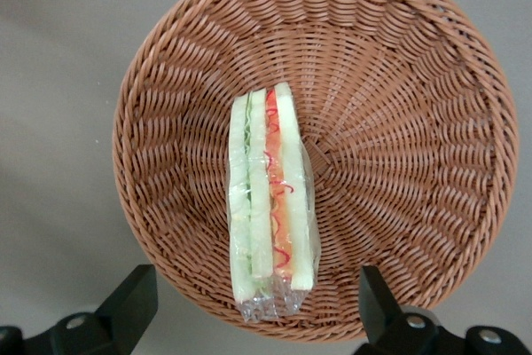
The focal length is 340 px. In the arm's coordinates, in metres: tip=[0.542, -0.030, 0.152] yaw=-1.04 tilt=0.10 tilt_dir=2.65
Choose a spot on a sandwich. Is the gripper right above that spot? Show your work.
Sandwich: at (268, 196)
Where the gripper would land: (270, 234)
Error right in the image ≈ -0.003 m
Error up in the image ≈ 0.018 m
Image right, in the arm's axes = (cos(yaw), sin(yaw)) = (cos(-1.04), sin(-1.04)) = (0.506, -0.862)
Image up, in the arm's axes = (-sin(yaw), cos(yaw)) = (0.862, 0.506)
Move = error right × image right + error up × image up = -0.003 × (0.506, -0.862) + 0.018 × (0.862, 0.506) = (0.014, 0.012) m
New position = tip + move = (0.542, -0.030) + (0.014, 0.012) = (0.556, -0.018) m
Length of the move = √(0.014² + 0.012²) = 0.018 m
Lined up (within 0.02 m)? 0.018 < 0.02, so yes
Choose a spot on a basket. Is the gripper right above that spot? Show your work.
Basket: at (408, 121)
Where the gripper would land: (270, 234)
Error right in the image ≈ 0.101 m
Error up in the image ≈ 0.057 m
Image right, in the arm's axes = (cos(yaw), sin(yaw)) = (cos(-1.04), sin(-1.04)) = (0.506, -0.862)
Image up, in the arm's axes = (-sin(yaw), cos(yaw)) = (0.862, 0.506)
Move = error right × image right + error up × image up = 0.101 × (0.506, -0.862) + 0.057 × (0.862, 0.506) = (0.100, -0.058) m
New position = tip + move = (0.542, -0.030) + (0.100, -0.058) = (0.642, -0.088) m
Length of the move = √(0.100² + (-0.058)²) = 0.116 m
Lined up (within 0.02 m)? 0.116 ≥ 0.02, so no
